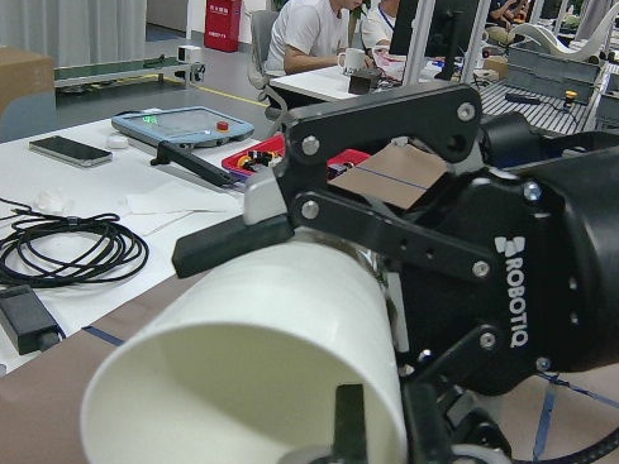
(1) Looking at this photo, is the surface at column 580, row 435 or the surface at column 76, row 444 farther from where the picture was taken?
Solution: My answer is the surface at column 580, row 435.
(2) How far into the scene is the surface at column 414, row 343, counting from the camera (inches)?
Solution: That's 7.7 inches.
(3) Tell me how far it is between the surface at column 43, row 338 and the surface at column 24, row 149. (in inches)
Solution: About 27.1 inches.
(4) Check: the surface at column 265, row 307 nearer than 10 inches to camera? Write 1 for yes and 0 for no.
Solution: 1
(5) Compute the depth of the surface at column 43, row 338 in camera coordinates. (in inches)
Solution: It's about 28.2 inches away.
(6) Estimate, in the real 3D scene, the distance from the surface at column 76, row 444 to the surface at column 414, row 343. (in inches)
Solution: About 16.6 inches apart.
